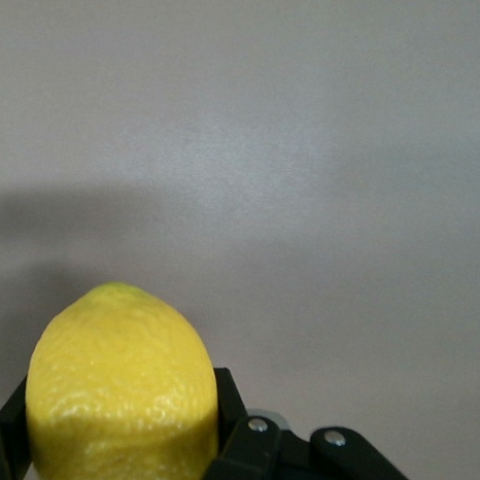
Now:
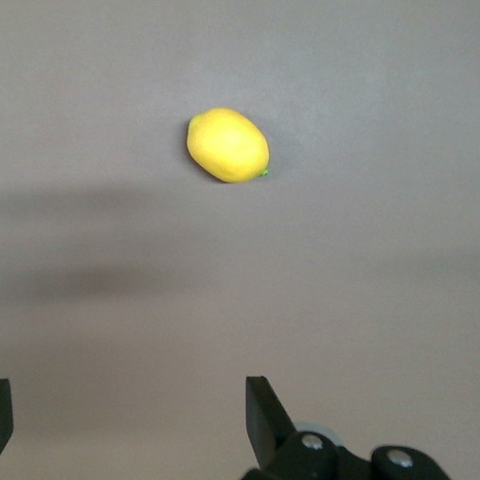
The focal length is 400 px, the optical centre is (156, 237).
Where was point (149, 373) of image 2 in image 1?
out of view
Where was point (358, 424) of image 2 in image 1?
out of view
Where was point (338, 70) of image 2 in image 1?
[423, 251]
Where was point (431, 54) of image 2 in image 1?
out of view
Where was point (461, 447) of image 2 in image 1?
out of view
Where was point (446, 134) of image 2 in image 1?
out of view
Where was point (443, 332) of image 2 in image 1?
out of view
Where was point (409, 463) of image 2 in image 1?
on the gripper
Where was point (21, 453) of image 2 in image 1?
out of view
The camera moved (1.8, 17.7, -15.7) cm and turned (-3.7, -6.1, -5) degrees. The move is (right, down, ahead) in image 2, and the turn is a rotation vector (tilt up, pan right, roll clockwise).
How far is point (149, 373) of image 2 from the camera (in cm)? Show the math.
Same point in image 1: out of view, so can't triangulate
Depth by eye ≈ 48.2 cm
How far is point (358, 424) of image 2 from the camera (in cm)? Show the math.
Same point in image 1: out of view, so can't triangulate
Depth by eye ≈ 48.2 cm
